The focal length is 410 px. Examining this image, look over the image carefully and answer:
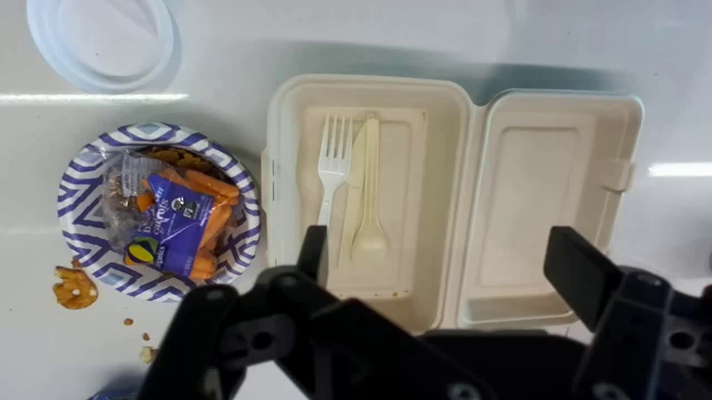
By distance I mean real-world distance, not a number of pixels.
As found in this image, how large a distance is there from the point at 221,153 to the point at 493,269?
28.1cm

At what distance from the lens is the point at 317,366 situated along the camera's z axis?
3.83 inches

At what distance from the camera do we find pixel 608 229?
1.237 feet

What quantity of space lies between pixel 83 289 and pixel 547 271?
1.263 feet

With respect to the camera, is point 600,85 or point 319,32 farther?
point 600,85

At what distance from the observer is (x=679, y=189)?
40.5 cm

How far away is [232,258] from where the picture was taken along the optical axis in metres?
0.346

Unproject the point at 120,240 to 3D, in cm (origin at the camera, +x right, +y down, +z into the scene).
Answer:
(-19.2, 3.2, 32.9)

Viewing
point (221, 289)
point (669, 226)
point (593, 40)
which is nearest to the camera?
point (221, 289)

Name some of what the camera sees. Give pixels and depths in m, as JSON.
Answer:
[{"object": "patterned paper bowl", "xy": [84, 206], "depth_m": 0.313}, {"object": "food pack", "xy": [472, 195], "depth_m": 0.340}, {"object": "pale spoon", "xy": [370, 239], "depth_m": 0.383}, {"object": "white fork", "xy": [335, 161], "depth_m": 0.354}, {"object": "pale knife", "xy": [350, 219], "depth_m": 0.374}]

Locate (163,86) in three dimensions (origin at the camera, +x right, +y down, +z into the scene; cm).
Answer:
(-15.2, -8.9, 31.6)

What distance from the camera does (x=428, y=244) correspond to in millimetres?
385

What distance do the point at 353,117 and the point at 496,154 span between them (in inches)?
5.31

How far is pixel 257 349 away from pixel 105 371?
1.248ft

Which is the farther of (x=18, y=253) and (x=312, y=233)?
(x=18, y=253)

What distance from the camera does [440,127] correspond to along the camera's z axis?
0.347m

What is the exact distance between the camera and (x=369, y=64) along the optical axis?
33.1 cm

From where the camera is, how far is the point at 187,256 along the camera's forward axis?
32.4 cm
